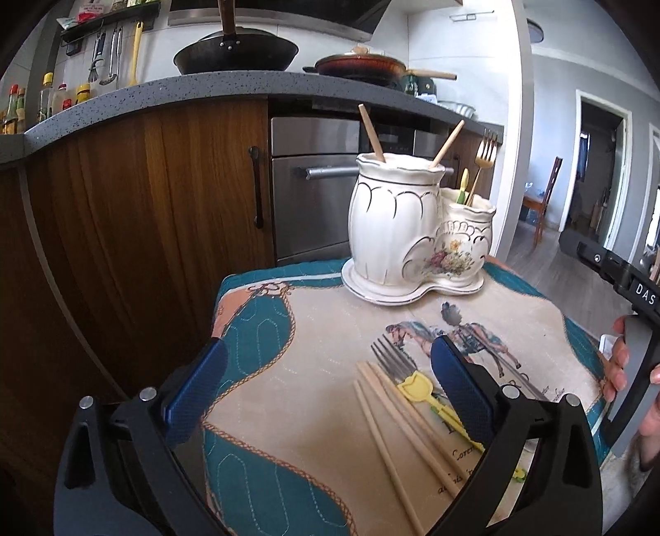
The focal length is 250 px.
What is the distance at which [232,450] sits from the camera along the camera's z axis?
129mm

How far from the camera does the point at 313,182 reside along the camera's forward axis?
488mm

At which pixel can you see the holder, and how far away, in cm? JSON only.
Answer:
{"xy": [408, 231], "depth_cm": 20.7}

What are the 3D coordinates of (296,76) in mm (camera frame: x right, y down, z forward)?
(-51, -329, 337)

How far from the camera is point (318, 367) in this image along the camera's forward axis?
20.1 centimetres

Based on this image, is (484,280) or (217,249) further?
(217,249)

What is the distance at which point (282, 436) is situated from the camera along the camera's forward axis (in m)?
0.14

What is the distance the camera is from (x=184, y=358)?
1.609 ft

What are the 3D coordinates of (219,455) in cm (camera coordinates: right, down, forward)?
(-7.1, 12.3, 12.4)

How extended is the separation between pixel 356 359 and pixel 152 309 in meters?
0.41

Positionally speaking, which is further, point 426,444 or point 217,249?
point 217,249

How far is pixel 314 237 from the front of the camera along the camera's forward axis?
55.3 cm

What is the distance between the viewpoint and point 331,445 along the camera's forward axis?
14.1 cm

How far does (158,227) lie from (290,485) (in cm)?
41.2

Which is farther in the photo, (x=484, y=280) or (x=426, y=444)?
(x=484, y=280)

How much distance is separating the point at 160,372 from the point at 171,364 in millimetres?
39

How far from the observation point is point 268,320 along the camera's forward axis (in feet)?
0.79

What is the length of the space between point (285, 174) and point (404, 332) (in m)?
0.35
